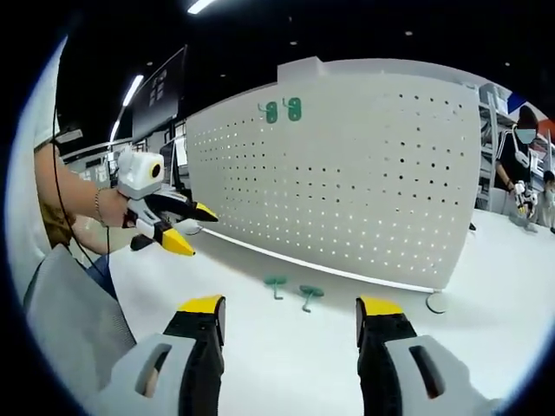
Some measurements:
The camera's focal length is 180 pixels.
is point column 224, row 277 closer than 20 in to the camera yes
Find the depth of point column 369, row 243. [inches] 11.8
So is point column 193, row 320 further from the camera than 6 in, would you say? no
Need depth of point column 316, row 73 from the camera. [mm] 2220
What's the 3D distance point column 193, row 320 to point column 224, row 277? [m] 0.307
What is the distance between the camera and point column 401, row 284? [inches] 11.2
